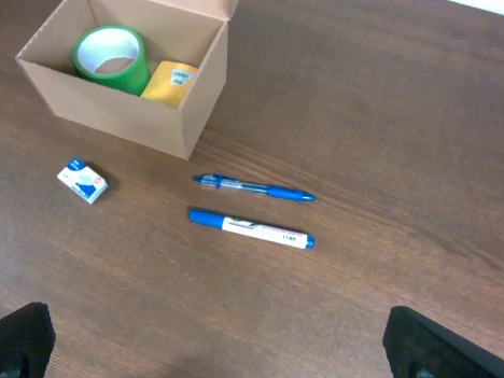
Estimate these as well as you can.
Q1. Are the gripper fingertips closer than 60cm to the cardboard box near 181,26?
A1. yes

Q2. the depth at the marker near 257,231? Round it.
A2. approx. 38cm

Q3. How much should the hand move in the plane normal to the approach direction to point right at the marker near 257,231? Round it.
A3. 4cm to the right, 13cm down

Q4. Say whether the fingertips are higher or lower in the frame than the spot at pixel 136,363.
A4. higher

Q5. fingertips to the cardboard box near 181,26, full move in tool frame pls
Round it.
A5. 5cm to the left, 8cm up, 41cm forward

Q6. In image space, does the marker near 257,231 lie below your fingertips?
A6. no

